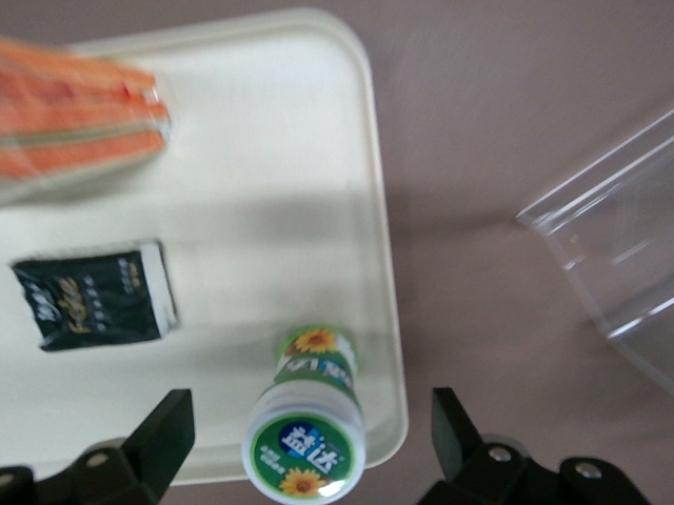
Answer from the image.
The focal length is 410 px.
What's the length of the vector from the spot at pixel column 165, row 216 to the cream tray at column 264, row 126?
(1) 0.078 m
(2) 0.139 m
(1)
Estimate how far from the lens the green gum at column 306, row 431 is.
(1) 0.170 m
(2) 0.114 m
(1)
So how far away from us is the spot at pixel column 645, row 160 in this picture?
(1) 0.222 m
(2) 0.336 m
(1)
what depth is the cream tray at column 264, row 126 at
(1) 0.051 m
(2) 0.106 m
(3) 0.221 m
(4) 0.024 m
(3)
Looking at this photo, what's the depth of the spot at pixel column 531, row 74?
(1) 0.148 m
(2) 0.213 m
(2)
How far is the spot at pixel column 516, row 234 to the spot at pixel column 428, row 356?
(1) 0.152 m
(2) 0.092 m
(2)
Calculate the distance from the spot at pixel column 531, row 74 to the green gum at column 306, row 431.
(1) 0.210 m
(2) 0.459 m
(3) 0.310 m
(1)
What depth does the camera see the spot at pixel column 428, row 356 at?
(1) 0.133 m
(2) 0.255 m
(2)
